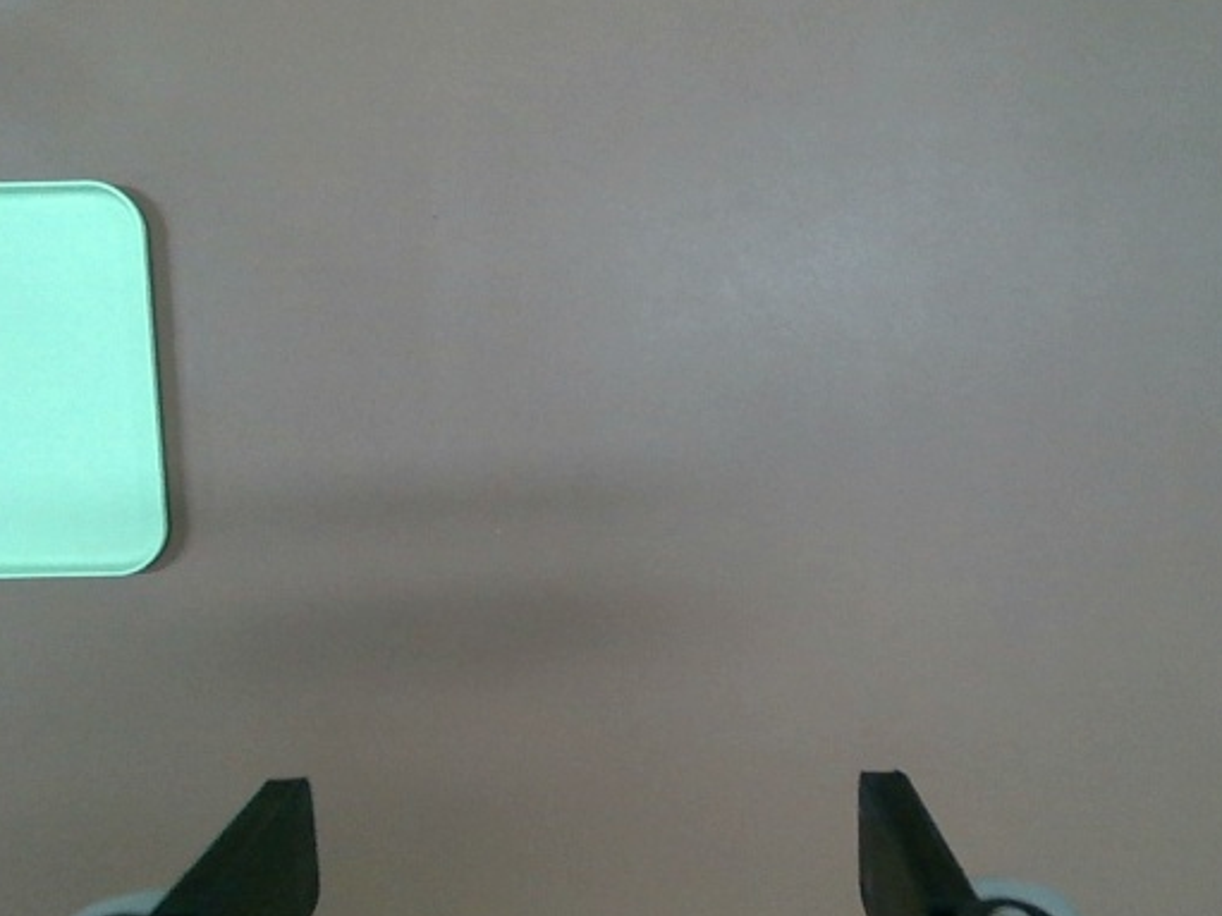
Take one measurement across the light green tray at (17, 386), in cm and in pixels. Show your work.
Physical size ≈ 26.6 cm
Edges: (22, 185), (22, 575)
Apparent size = 575 − 185 = 390 px
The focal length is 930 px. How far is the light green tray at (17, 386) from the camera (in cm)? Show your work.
Depth = focal length × physical size / apparent size = 930 × 26.6 / 390 = 63.4 cm
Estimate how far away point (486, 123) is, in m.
0.609
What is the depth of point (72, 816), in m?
0.663
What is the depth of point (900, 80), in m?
0.604
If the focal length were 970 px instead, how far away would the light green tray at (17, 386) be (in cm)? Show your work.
Depth = focal length × physical size / apparent size = 970 × 26.6 / 390 = 66.2 cm
